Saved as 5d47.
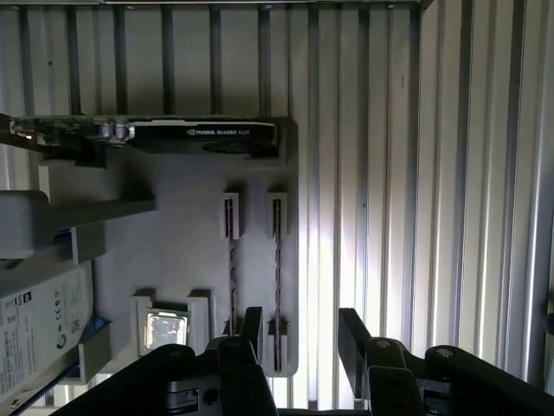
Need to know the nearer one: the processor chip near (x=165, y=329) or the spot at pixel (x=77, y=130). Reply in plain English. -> The spot at pixel (x=77, y=130) sits closer.
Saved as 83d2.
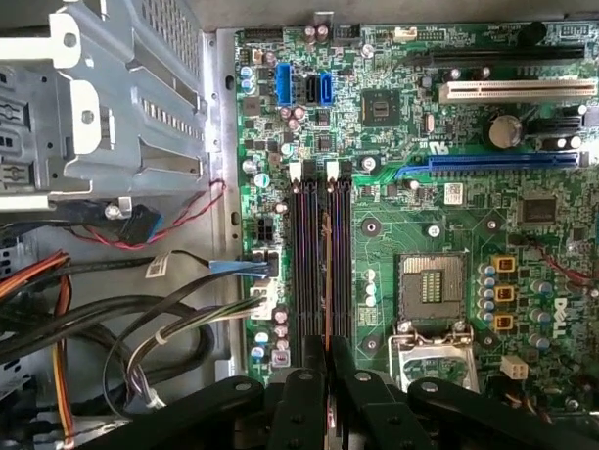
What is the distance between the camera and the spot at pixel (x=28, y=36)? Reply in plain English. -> Depth: 9.1 inches.
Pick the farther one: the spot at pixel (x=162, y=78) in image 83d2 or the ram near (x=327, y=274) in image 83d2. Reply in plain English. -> Farther: the ram near (x=327, y=274) in image 83d2
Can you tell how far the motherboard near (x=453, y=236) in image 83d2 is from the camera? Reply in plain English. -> Its depth is about 9.5 inches.
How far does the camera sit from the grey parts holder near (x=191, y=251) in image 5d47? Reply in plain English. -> I'd say 11.0 inches.
